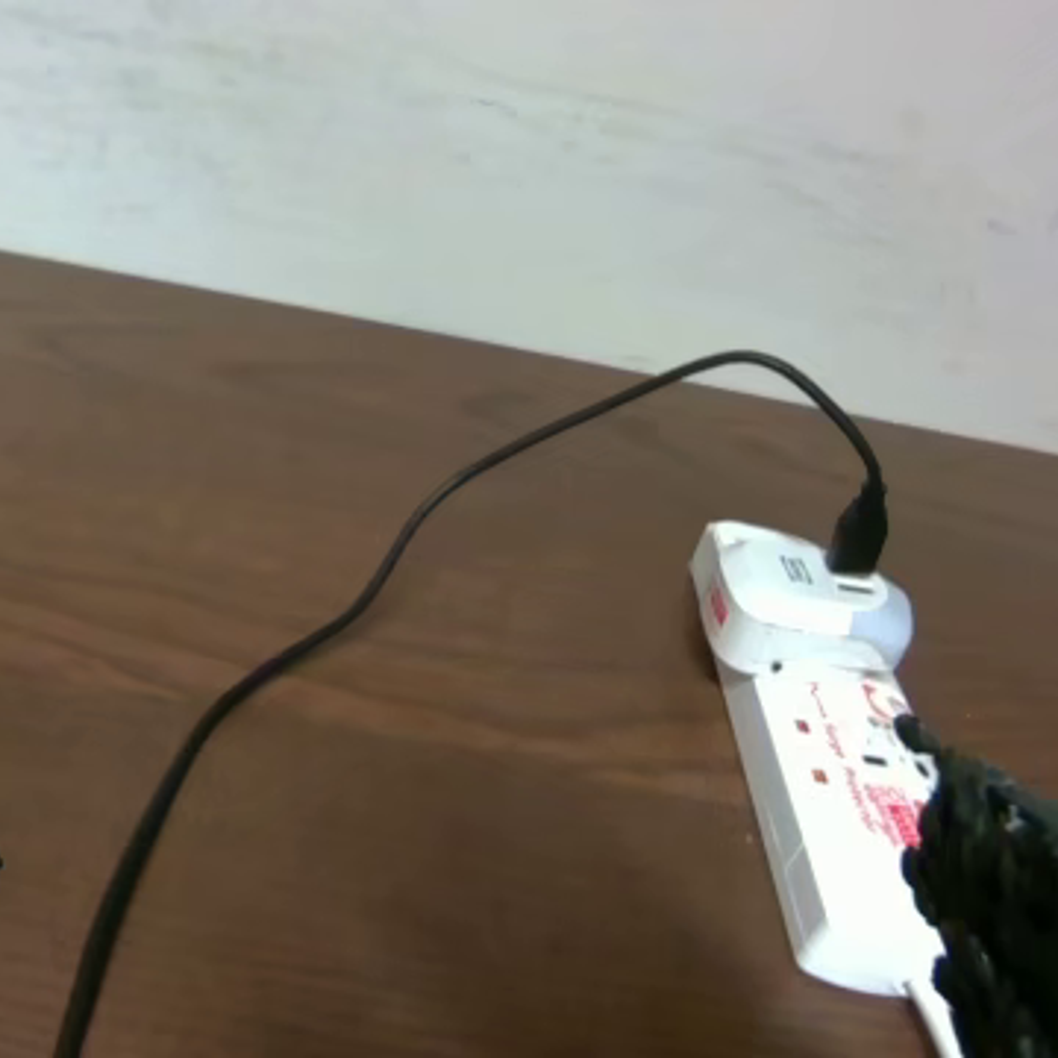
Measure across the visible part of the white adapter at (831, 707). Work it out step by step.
True size: about 15.7 cm
Edges: (784, 535), (911, 997)
Apparent size = sqrt((911 - 784)^2 + (997 - 535)^2) = 479 px
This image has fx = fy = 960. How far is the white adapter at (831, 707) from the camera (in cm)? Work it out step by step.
Distance = focal length * true size / apparent size = 960 * 15.7 / 479 = 31.5 cm
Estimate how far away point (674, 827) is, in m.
0.314
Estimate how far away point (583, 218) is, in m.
0.566
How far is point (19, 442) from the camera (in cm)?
43.7
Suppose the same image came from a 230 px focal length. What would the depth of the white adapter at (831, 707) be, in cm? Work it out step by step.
Distance = focal length * true size / apparent size = 230 * 15.7 / 479 = 7.5 cm
